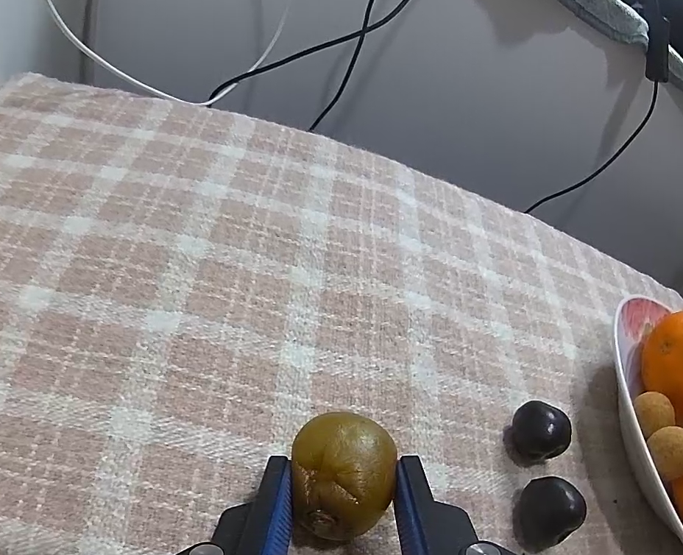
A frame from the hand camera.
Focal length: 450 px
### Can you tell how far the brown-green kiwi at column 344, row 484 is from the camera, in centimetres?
Around 10.1 centimetres.

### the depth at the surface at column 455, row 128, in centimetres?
Around 42.2 centimetres.

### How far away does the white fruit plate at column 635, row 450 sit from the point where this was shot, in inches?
Around 5.9 inches.

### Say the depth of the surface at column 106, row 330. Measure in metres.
Around 0.132 metres.

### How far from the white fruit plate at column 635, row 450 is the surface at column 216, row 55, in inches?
Around 16.3 inches.

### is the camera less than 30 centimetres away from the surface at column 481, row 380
Yes.

